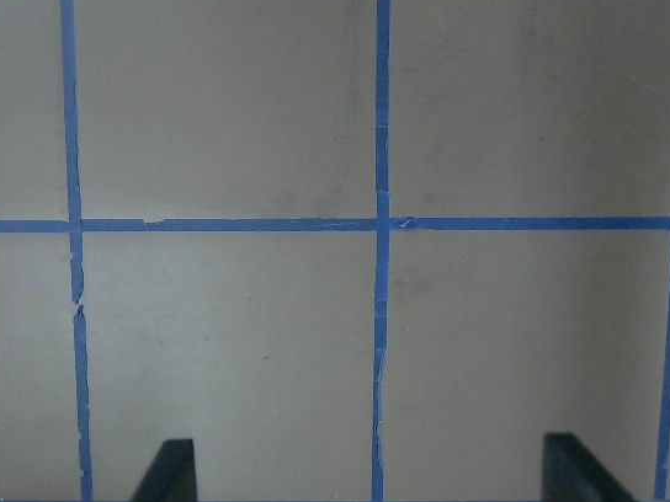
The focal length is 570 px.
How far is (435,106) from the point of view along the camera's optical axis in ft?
1.45

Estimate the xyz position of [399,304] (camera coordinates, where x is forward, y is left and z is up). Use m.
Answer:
(0.460, -0.052, -0.043)

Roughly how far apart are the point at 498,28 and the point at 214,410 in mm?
375

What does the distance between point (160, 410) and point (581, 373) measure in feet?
1.13

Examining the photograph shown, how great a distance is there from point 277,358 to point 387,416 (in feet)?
0.33

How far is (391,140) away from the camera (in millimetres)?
444

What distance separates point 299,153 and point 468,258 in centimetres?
15.7

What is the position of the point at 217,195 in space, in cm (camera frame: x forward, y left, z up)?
(44.6, 9.2, 4.4)

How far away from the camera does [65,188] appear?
1.453 feet

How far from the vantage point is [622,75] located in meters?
0.44

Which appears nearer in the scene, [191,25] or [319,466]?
[191,25]

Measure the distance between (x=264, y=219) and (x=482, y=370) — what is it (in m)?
0.21

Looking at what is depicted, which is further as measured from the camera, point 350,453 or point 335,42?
point 350,453

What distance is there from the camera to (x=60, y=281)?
0.45m

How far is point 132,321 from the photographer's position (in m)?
0.46

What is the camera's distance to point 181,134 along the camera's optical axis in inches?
17.33

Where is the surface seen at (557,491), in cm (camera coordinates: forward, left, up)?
(13.8, -5.3, -5.8)

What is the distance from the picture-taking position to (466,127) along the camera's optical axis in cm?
44.4

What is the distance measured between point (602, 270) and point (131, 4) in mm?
422

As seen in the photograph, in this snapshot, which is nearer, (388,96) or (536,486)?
(388,96)

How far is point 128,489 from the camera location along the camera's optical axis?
0.47m
